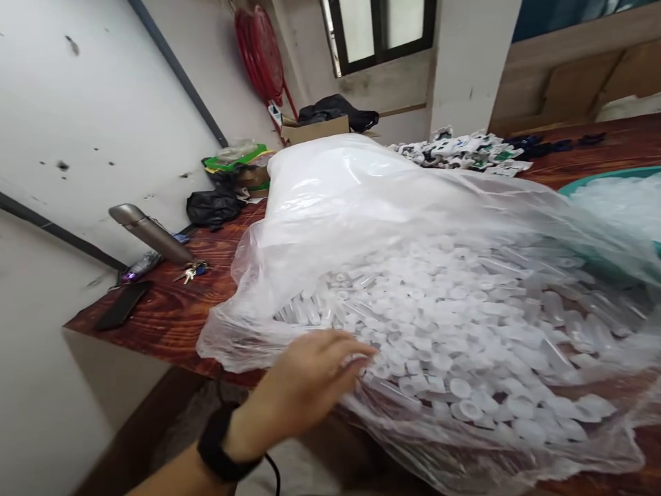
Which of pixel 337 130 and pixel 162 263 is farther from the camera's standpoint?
pixel 337 130

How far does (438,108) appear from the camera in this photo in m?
1.465

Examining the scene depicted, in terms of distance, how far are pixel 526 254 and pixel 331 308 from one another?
0.337 m

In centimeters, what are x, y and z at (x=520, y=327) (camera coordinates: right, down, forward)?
(23.4, 13.0, 29.6)

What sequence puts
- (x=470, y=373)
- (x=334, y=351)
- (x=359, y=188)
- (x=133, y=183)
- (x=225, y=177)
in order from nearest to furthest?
(x=334, y=351) < (x=470, y=373) < (x=359, y=188) < (x=133, y=183) < (x=225, y=177)

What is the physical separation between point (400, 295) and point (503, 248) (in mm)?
217

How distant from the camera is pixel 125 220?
1.609ft

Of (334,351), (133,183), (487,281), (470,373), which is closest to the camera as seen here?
(334,351)

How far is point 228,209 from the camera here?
796mm

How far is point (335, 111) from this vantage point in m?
0.767

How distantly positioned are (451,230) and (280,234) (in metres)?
0.317

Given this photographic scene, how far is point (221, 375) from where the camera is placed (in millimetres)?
320

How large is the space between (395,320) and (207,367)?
32.2 cm

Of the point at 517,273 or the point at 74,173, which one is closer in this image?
the point at 517,273

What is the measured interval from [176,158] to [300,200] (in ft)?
2.139

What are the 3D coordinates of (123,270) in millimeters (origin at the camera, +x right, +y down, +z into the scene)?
(-642, 91, 613)

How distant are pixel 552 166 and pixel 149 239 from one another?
115.2cm

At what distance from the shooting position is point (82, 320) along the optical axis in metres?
0.497

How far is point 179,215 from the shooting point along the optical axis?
77.4 cm

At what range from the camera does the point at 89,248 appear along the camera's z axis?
55.5cm

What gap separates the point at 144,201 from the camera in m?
0.666

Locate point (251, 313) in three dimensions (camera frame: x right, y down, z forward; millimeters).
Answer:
(-119, 129, 315)

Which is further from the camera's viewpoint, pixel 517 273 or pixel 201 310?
pixel 201 310
